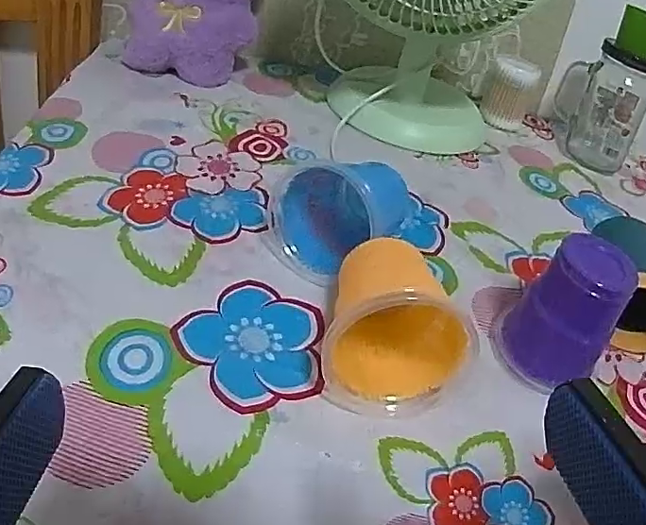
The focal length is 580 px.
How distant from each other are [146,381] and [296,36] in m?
0.491

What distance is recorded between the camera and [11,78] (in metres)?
0.648

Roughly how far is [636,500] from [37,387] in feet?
0.347

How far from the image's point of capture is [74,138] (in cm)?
44.1

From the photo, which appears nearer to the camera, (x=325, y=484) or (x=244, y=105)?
(x=325, y=484)

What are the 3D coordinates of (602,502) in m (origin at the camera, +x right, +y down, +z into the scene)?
(0.049, 0.043, 0.087)

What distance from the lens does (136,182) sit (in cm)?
41.3

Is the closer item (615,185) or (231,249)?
(231,249)

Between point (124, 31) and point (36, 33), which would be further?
point (124, 31)

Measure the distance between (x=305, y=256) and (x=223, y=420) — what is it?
0.136 m

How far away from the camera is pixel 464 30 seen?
0.466 m

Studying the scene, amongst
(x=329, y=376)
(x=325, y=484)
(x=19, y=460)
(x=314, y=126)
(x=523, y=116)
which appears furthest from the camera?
(x=523, y=116)

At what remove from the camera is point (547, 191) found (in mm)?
538

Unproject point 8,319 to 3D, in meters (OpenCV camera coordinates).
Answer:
(-0.174, 0.035, 0.288)

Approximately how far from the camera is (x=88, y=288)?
0.322 m

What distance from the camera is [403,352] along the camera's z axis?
1.038 feet

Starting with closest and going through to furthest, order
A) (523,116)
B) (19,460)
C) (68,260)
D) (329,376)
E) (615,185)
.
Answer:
(19,460) → (329,376) → (68,260) → (615,185) → (523,116)

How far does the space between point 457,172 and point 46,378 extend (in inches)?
18.66

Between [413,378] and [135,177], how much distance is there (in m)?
0.251

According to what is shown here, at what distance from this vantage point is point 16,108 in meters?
0.675

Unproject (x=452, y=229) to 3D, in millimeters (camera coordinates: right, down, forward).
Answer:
(102, -25, 450)

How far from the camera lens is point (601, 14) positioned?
62.8 cm

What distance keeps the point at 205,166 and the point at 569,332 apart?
296 mm
